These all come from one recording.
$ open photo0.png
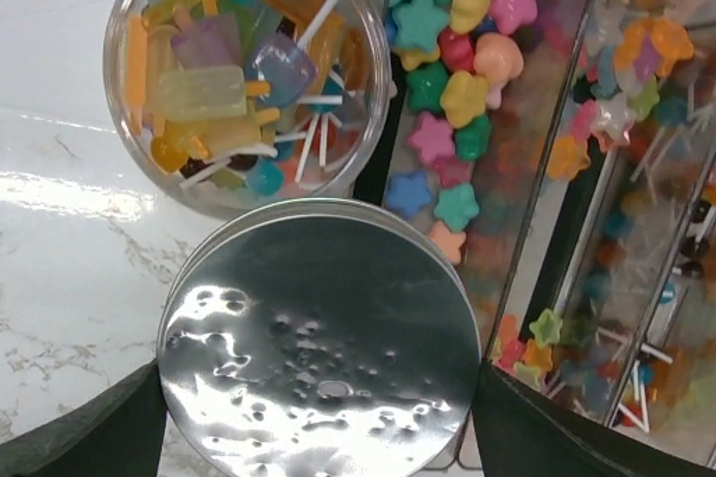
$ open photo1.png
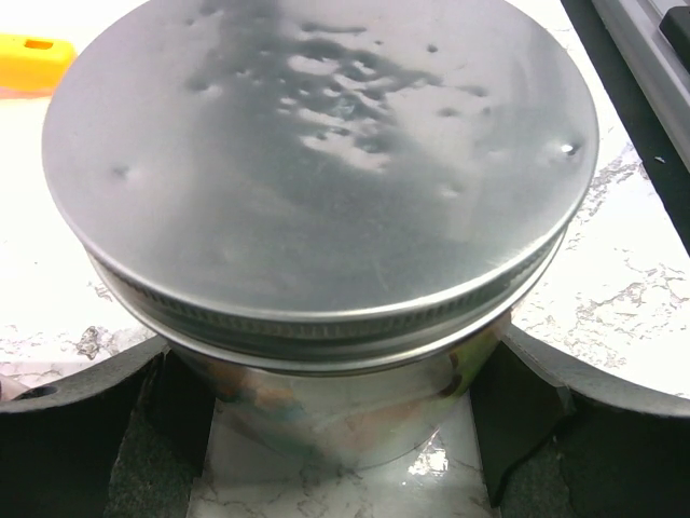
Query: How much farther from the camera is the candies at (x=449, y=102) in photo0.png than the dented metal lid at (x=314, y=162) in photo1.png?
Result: 7.2 inches.
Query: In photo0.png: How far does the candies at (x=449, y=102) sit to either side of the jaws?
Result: 2.2 inches to the right.
